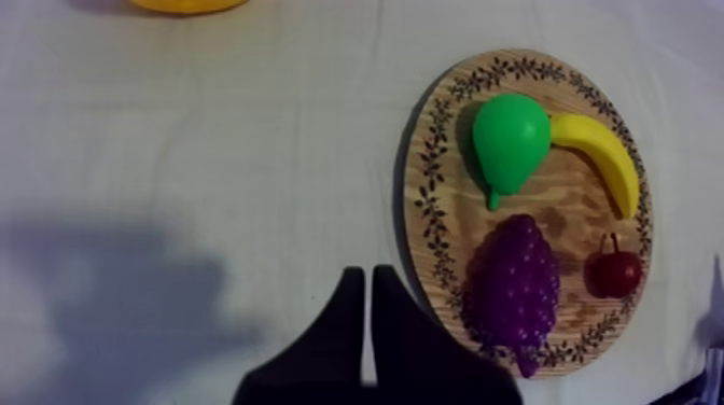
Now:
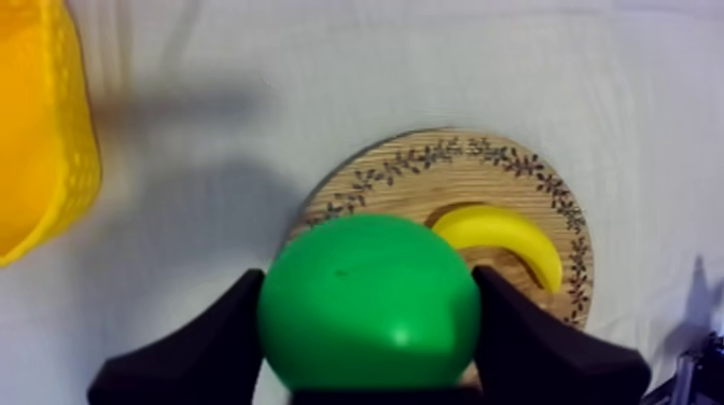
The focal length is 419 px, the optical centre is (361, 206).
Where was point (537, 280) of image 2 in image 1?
[615, 205]
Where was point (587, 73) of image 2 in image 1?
[637, 72]
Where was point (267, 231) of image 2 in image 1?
[413, 74]
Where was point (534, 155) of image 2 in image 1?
[610, 103]
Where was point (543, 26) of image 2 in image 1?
[609, 30]
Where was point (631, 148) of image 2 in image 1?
[668, 137]
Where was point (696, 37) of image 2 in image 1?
[706, 86]
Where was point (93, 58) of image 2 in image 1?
out of view
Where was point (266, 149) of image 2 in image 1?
[423, 18]
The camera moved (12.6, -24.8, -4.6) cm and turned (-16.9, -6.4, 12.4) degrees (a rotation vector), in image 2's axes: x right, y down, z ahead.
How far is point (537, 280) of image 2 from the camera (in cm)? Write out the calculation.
Same point in image 1: (615, 205)
Lens distortion: too large to triangulate
Depth by eye ≈ 39.3 cm
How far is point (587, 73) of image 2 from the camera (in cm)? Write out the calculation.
Same point in image 1: (637, 72)
Lens distortion: too large to triangulate
Depth by eye ≈ 38.6 cm
